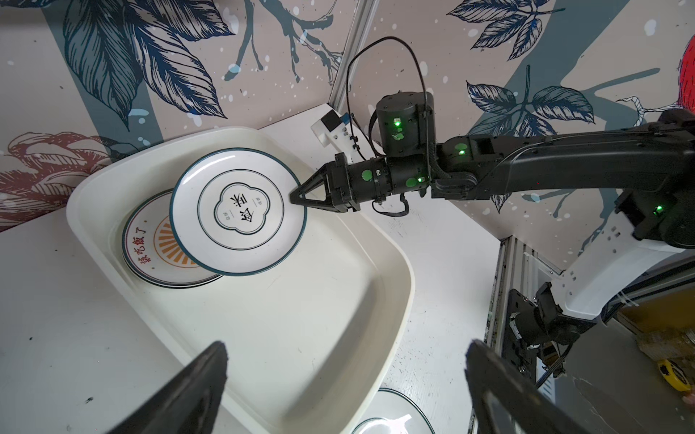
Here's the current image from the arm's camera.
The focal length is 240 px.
<question>In this picture, how far from the camera is the spot at [99, 206]? A rough figure will do.</question>
<answer>34 cm</answer>
<question>Please report the distance between the lens and the spot at [605, 333]. A rough figure will do.</question>
<answer>65 cm</answer>
<question>Which is farther out, the spot at [515, 190] or the spot at [338, 133]?</question>
<answer>The spot at [338, 133]</answer>
<question>quick q: the spot at [165, 246] farther from cam than the spot at [339, 67]?</question>
<answer>No</answer>
<question>distance camera the spot at [79, 296]
A rough figure will do.</question>
<answer>33 cm</answer>
<question>Distance between the spot at [99, 206] and the spot at [339, 67] please
A rough figure will do.</question>
<answer>71 cm</answer>
